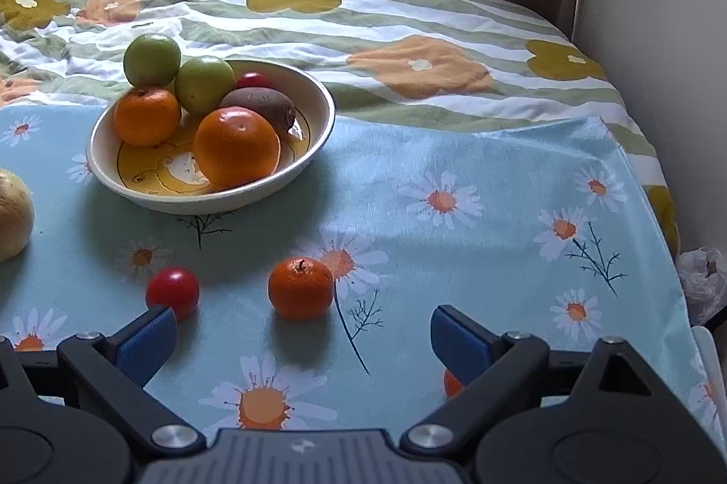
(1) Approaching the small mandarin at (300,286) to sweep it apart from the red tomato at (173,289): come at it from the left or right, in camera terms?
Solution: Left
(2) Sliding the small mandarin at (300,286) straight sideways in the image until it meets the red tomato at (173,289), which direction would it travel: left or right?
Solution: Left
